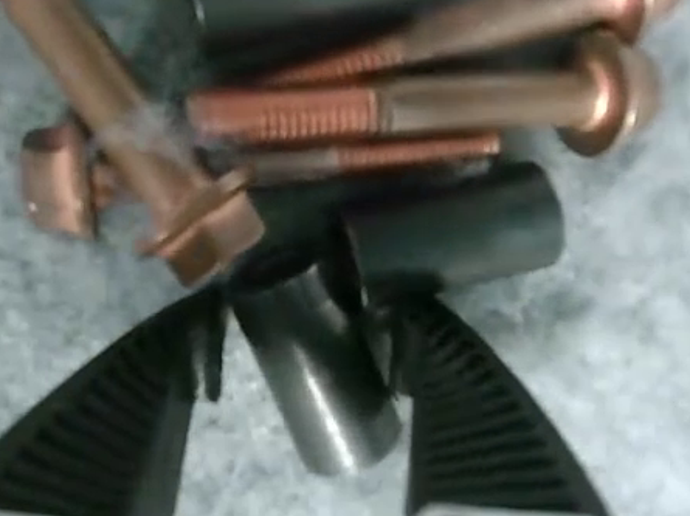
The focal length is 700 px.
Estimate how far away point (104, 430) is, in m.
0.089
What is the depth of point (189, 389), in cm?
10.5
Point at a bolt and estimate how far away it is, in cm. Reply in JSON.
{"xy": [602, 99], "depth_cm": 10.5}
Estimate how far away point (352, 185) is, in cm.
11.2
